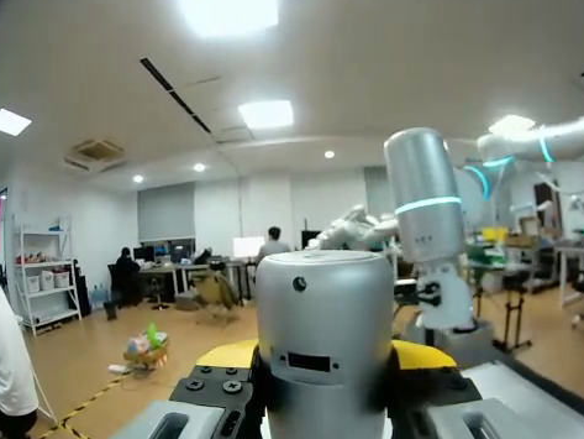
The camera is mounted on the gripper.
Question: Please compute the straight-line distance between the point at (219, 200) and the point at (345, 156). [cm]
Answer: around 254.2 cm

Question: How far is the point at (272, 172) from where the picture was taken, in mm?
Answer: around 4951 mm

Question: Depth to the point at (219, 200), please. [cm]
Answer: around 502.7 cm

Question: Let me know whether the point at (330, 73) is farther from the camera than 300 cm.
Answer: nope

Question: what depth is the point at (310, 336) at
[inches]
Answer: around 2.8 in

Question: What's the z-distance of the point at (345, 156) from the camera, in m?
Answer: around 4.520 m

